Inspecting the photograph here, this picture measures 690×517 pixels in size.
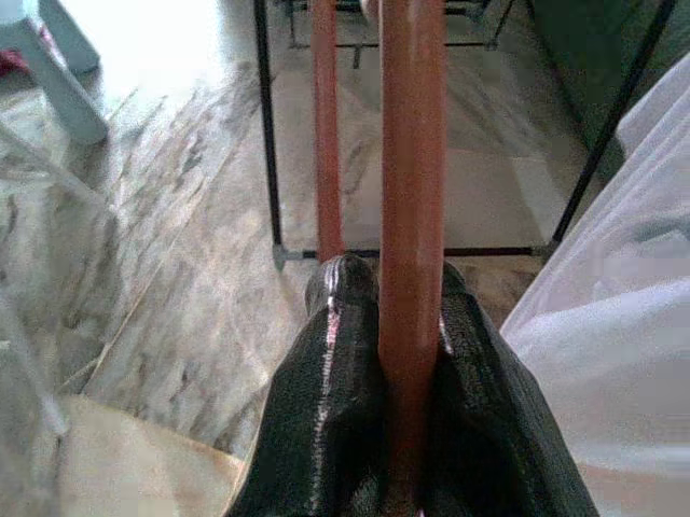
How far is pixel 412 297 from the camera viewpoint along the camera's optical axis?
0.198ft

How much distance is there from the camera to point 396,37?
0.197ft

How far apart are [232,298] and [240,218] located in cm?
18.0

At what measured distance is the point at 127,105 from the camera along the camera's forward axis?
41.37 inches

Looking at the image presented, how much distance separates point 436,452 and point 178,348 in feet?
2.67

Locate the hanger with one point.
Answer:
(409, 182)

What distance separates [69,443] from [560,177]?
1.12 meters

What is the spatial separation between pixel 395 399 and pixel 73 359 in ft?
2.91

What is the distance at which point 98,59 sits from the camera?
109.7cm

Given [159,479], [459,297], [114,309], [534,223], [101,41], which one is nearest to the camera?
[459,297]

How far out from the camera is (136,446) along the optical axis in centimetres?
72.1

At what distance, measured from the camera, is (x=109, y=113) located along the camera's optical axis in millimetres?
1035

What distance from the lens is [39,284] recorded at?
0.84 meters

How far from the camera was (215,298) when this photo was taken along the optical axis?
843 mm

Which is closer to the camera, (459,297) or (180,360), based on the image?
(459,297)

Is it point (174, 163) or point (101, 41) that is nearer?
point (174, 163)

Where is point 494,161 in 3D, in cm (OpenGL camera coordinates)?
(35.5, 22.1, -104.2)

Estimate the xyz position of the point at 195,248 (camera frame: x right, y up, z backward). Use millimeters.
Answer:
(-301, 12, -889)
